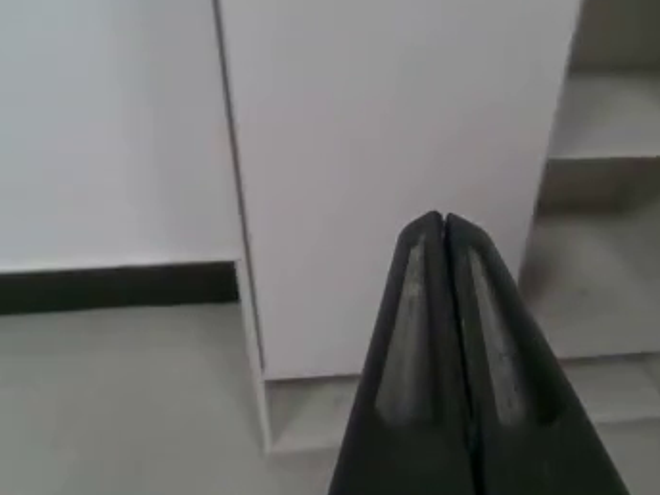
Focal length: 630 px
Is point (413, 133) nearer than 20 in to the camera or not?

Yes

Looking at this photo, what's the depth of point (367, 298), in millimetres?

510 mm

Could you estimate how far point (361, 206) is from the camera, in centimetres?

44.9 cm

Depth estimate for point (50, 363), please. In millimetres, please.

695 mm

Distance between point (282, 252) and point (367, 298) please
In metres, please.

0.084 m

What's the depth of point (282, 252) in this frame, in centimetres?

47.1 cm

